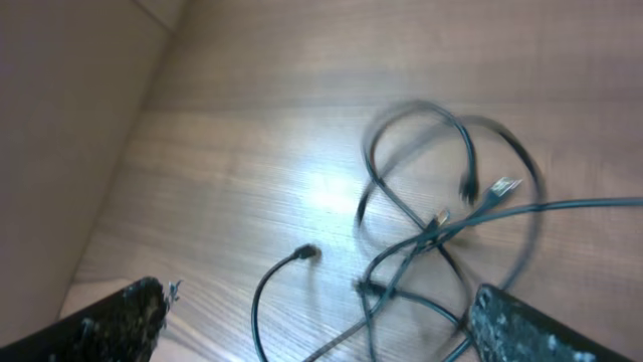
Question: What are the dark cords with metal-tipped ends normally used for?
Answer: They are normally used to connect electronic devices for charging or sending data.

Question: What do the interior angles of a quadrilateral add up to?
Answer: The interior angles of a quadrilateral add up to 360 degrees.

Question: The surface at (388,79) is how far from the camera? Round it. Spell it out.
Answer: Thirty-nine centimetres.

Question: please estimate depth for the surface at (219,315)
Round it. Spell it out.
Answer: Forty centimetres.

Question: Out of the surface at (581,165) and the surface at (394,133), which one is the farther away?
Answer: The surface at (394,133).

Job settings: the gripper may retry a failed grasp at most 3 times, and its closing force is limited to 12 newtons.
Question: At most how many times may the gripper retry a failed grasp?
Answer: 3 times

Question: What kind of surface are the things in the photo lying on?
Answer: A smooth, shiny brown surface

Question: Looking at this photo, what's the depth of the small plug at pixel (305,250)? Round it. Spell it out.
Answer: Thirty-seven centimetres.

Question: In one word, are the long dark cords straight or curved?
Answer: Curved

